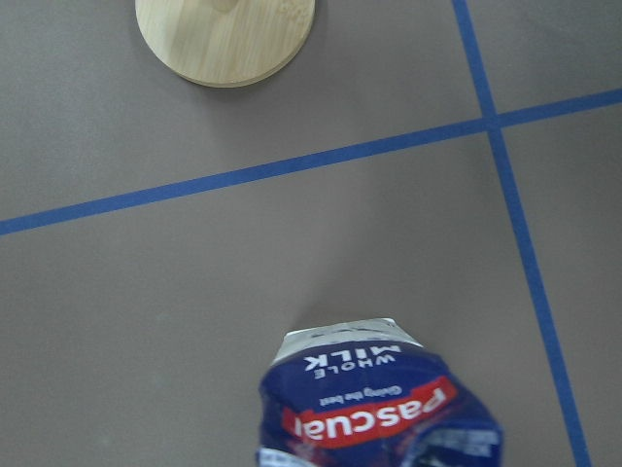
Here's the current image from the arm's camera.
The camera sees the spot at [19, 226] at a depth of 32.0 cm.
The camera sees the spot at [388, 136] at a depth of 31.8 cm.
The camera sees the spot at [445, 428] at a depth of 13.9 cm.
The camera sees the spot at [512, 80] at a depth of 31.9 cm.
